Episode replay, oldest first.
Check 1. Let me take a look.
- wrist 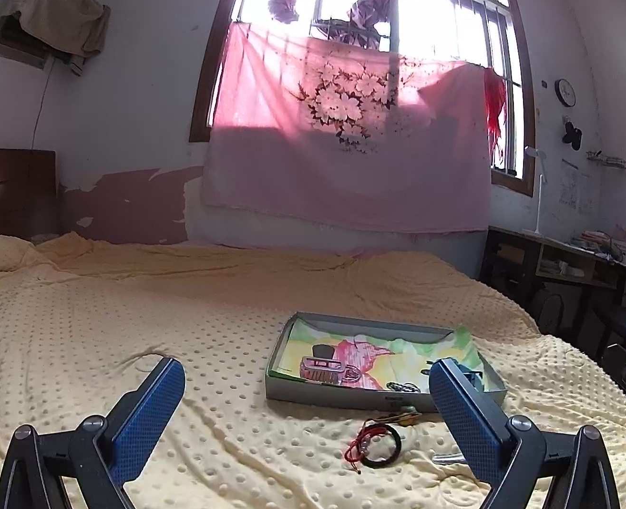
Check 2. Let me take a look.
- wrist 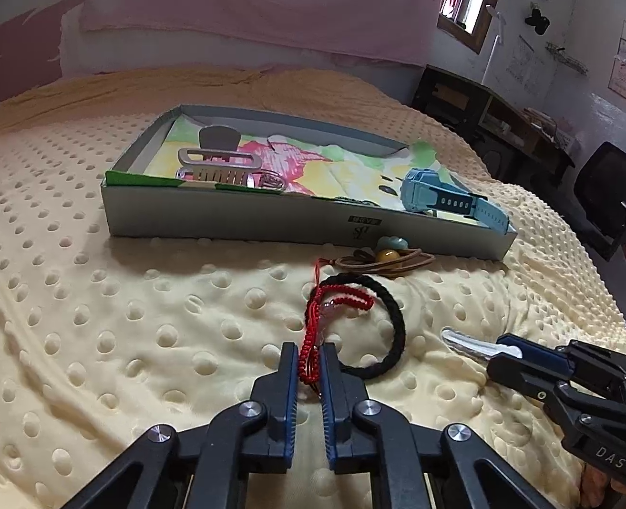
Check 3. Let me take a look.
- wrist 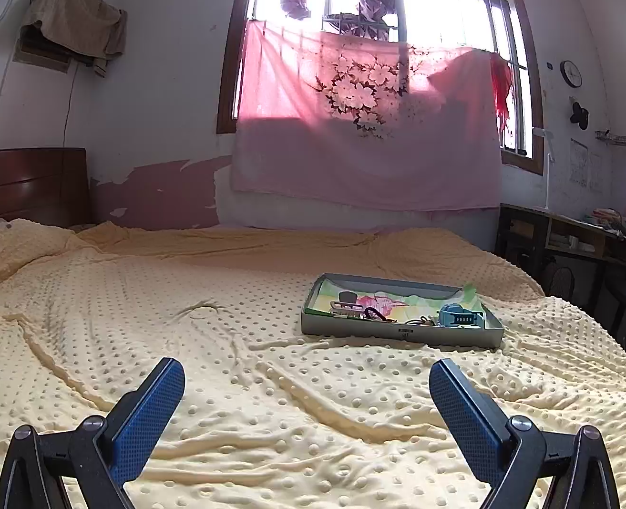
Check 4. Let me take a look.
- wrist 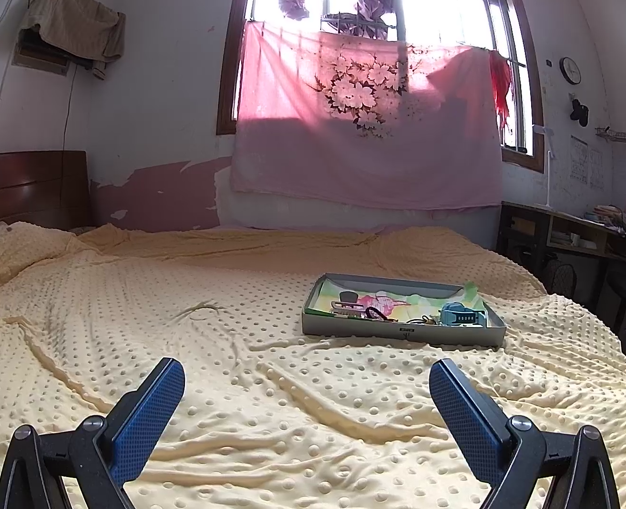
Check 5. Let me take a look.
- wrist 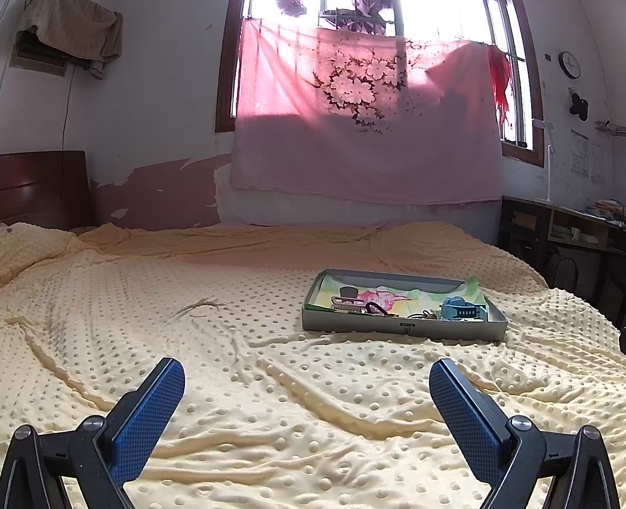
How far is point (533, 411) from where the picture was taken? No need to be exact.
About 9 in.

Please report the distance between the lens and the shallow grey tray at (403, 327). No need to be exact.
About 17 in.

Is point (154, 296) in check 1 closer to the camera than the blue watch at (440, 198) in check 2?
No.

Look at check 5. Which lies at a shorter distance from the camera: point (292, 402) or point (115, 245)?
Point (292, 402).

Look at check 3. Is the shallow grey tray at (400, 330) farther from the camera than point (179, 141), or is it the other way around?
Point (179, 141).

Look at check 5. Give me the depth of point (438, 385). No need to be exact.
About 4 in.

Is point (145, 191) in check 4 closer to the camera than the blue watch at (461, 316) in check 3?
No.

